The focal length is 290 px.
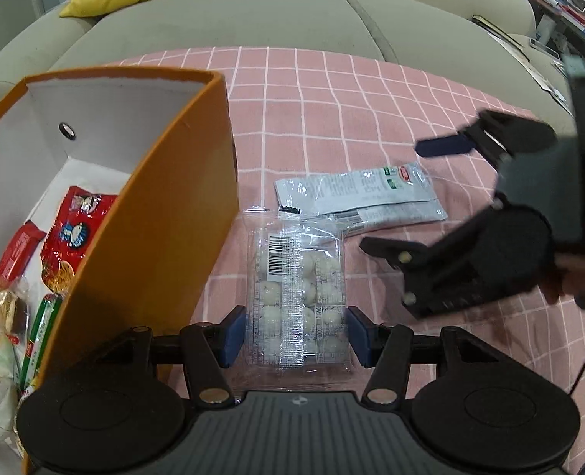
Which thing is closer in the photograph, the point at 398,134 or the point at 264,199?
the point at 264,199

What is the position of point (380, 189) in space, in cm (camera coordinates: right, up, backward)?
(7.3, 4.0, -22.8)

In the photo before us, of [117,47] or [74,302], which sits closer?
[74,302]

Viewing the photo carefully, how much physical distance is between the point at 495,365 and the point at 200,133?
0.449ft

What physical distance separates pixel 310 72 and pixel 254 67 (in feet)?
0.23

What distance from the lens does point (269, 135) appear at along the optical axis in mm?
254

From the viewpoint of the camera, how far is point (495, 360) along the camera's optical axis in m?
0.06

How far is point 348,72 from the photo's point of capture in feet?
1.06

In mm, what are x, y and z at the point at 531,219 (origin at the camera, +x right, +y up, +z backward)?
(124, 10, -110)

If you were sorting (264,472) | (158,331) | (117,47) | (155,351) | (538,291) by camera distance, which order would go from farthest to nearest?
(117,47) → (538,291) → (158,331) → (155,351) → (264,472)

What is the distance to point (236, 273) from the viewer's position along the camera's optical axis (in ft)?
0.63

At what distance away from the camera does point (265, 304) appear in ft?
0.47

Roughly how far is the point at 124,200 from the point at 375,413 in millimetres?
93

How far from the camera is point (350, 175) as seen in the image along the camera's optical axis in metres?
0.23

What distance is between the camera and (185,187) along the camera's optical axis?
0.12m

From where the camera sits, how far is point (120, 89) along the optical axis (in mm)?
134

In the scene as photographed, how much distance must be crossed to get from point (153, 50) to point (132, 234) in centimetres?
42.9

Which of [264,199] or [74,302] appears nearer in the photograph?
[74,302]

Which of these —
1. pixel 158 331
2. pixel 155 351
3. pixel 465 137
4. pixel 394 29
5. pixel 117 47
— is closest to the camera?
pixel 155 351

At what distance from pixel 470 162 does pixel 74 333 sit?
35.4cm

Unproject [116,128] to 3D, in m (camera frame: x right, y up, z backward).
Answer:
(-0.128, 0.080, -0.169)

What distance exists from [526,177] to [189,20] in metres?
0.56

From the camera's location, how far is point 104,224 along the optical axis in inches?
2.94
